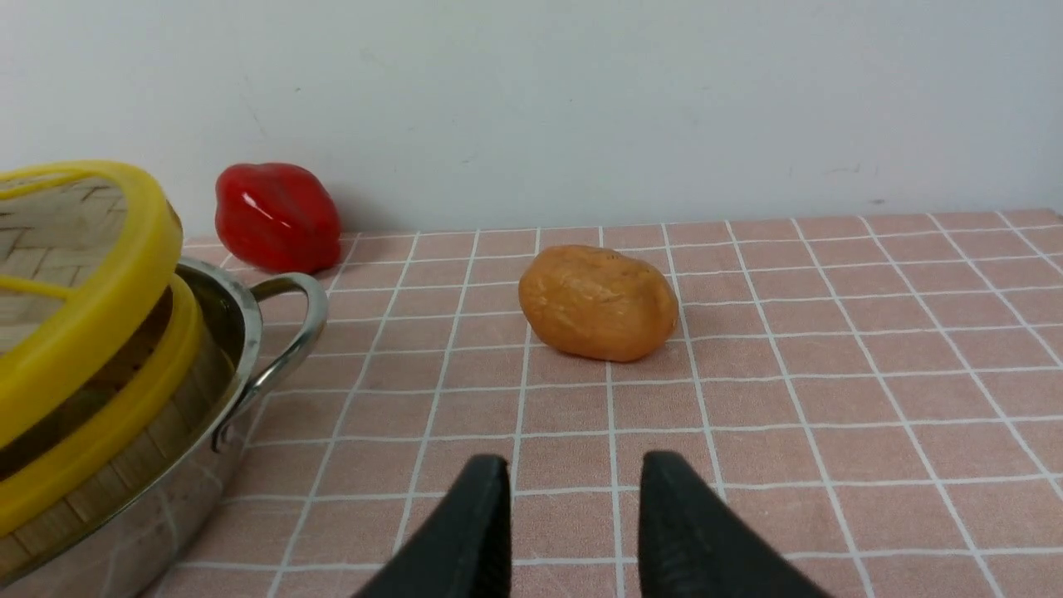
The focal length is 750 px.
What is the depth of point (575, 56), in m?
0.523
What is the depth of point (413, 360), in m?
0.445
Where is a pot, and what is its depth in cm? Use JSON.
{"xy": [208, 466], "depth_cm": 31.0}
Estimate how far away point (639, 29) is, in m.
0.510
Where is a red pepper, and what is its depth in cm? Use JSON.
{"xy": [274, 216], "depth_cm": 52.0}
